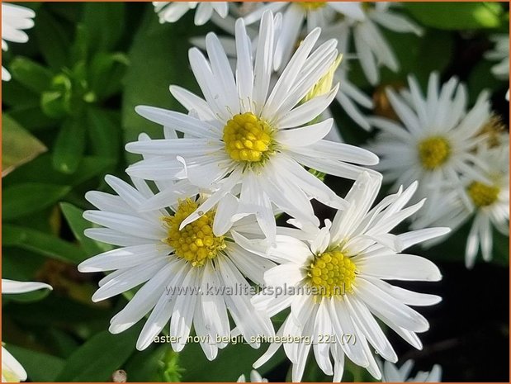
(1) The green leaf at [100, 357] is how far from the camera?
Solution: ~5.5 inches
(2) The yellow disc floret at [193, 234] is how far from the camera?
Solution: ~4.9 inches
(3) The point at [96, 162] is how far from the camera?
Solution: ~6.2 inches
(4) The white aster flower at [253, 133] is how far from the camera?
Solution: ~4.7 inches
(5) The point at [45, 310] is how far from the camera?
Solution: ~6.6 inches
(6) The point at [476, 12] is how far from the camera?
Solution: ~6.9 inches
